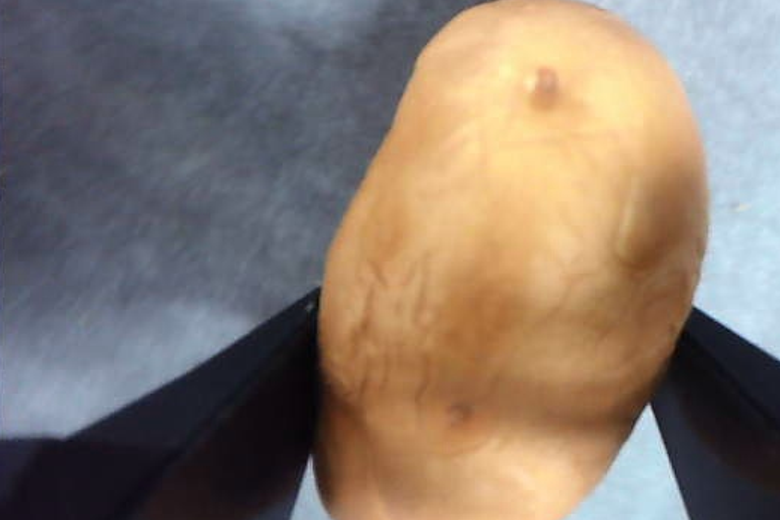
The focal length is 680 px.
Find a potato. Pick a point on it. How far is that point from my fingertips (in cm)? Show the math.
Where the fingertips would meet: at (485, 304), depth ≈ 13.3 cm
Potato: at (511, 256), depth ≈ 8.4 cm
Ahead = object depth - fingertip depth = 8.4 - 13.3 = -4.9 cm
Right of the fingertips ≈ 0.3 cm
Down from the fingertips ≈ -1.6 cm
Total distance = √(ahead² + right² + down²) = √((-4.9)² + 0.3² + (-1.6)²) = 5.2 cm
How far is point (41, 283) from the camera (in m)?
0.146
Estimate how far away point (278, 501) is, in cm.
10.2
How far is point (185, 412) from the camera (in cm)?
8.4
